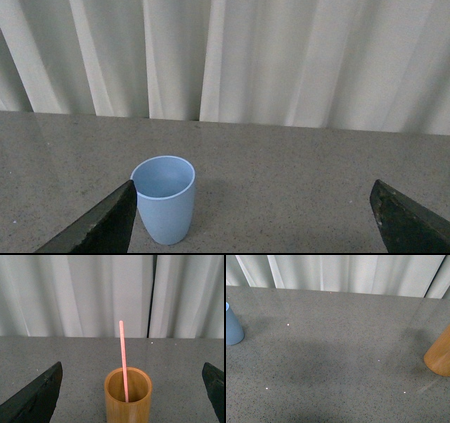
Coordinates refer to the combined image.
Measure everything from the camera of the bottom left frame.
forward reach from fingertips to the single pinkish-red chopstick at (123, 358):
16cm
